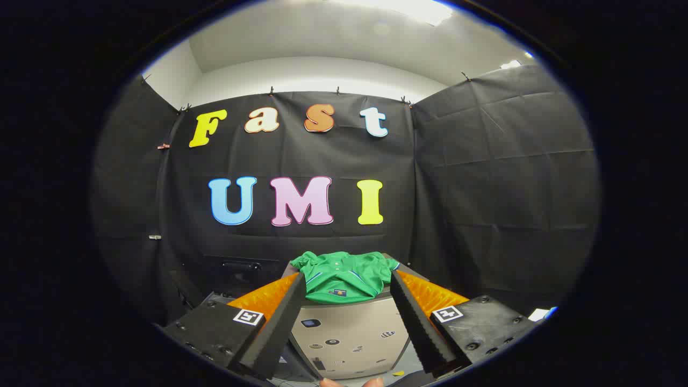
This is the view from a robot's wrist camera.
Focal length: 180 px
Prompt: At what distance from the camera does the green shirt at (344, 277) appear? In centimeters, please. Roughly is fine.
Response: 39

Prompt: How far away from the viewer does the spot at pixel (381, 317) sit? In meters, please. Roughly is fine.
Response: 0.34

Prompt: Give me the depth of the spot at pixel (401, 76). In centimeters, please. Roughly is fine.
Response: 128

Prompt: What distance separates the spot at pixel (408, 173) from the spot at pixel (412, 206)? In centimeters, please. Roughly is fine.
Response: 26

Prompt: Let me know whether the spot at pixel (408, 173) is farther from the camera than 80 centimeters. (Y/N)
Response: Y

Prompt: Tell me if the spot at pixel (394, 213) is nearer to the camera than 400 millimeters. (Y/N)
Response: N

